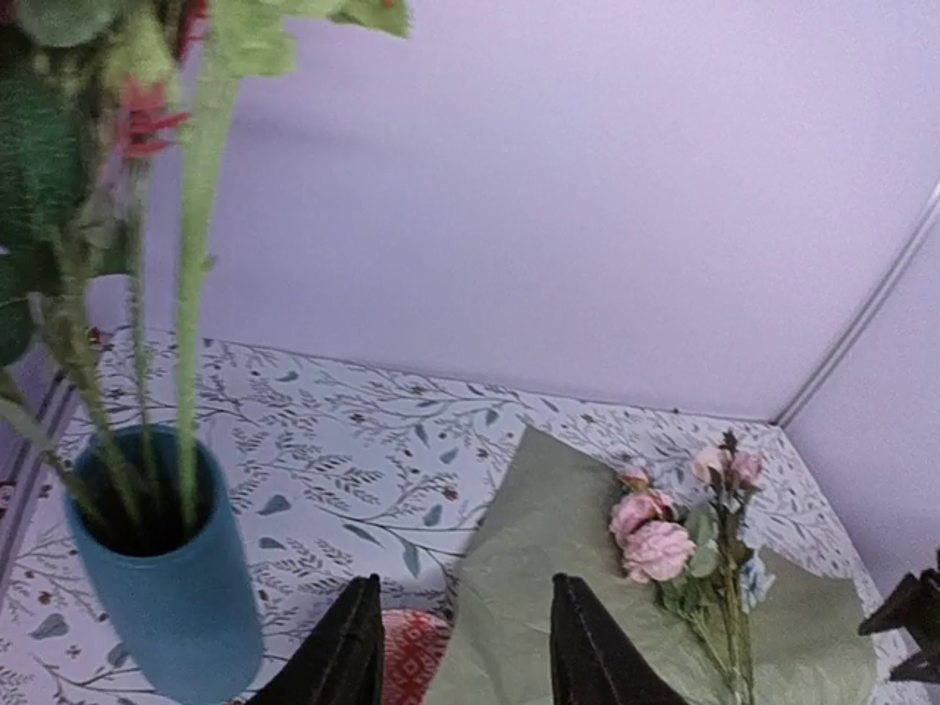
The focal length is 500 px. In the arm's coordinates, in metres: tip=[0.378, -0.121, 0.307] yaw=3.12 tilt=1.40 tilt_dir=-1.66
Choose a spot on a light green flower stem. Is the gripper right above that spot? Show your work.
Light green flower stem: at (216, 91)
Spot straight below the gripper: below the picture
Gap right in the picture ≈ -0.103 m
Gap up in the picture ≈ 0.104 m
Picture right, in the arm's axes = (cos(yaw), sin(yaw)) = (cos(3.12), sin(3.12)) = (-1.000, 0.022)
Picture up, in the arm's axes = (-sin(yaw), cos(yaw)) = (-0.022, -1.000)
Move = gap right × picture right + gap up × picture up = -0.103 × (-1.000, 0.022) + 0.104 × (-0.022, -1.000) = (0.101, -0.106) m
Target = tip + move = (0.378, -0.121) + (0.101, -0.106) = (0.479, -0.227) m
Distance to move = √(0.101² + (-0.106)²) = 0.146 m
Lined up (within 0.02 m)? 0.146 ≥ 0.02, so no
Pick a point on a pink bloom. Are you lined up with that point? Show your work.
Pink bloom: at (657, 551)
Spot straight below the gripper: below the picture
Gap right in the picture ≈ 0.288 m
Gap up in the picture ≈ 0.193 m
Picture right, in the arm's axes = (cos(yaw), sin(yaw)) = (cos(3.12), sin(3.12)) = (-1.000, 0.022)
Picture up, in the arm's axes = (-sin(yaw), cos(yaw)) = (-0.022, -1.000)
Move = gap right × picture right + gap up × picture up = 0.288 × (-1.000, 0.022) + 0.193 × (-0.022, -1.000) = (-0.292, -0.187) m
Target = tip + move = (0.378, -0.121) + (-0.292, -0.187) = (0.086, -0.308) m
Distance to move = √((-0.292)² + (-0.187)²) = 0.347 m
Lined up (within 0.02 m)? 0.347 ≥ 0.02, so no
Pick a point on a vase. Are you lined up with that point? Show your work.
Vase: at (181, 610)
Spot straight below the gripper: below the picture
Gap right in the picture ≈ -0.082 m
Gap up in the picture ≈ 0.024 m
Picture right, in the arm's axes = (cos(yaw), sin(yaw)) = (cos(3.12), sin(3.12)) = (-1.000, 0.022)
Picture up, in the arm's axes = (-sin(yaw), cos(yaw)) = (-0.022, -1.000)
Move = gap right × picture right + gap up × picture up = -0.082 × (-1.000, 0.022) + 0.024 × (-0.022, -1.000) = (0.081, -0.026) m
Target = tip + move = (0.378, -0.121) + (0.081, -0.026) = (0.459, -0.147) m
Distance to move = √(0.081² + (-0.026)²) = 0.085 m
Lined up (within 0.02 m)? 0.085 ≥ 0.02, so no
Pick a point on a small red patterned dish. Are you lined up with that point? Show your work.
Small red patterned dish: at (416, 635)
Spot straight below the gripper: below the picture
Gap right in the picture ≈ 0.049 m
Gap up in the picture ≈ 0.081 m
Picture right, in the arm's axes = (cos(yaw), sin(yaw)) = (cos(3.12), sin(3.12)) = (-1.000, 0.022)
Picture up, in the arm's axes = (-sin(yaw), cos(yaw)) = (-0.022, -1.000)
Move = gap right × picture right + gap up × picture up = 0.049 × (-1.000, 0.022) + 0.081 × (-0.022, -1.000) = (-0.051, -0.080) m
Target = tip + move = (0.378, -0.121) + (-0.051, -0.080) = (0.327, -0.201) m
Distance to move = √((-0.051)² + (-0.080)²) = 0.095 m
Lined up (within 0.02 m)? 0.095 ≥ 0.02, so no
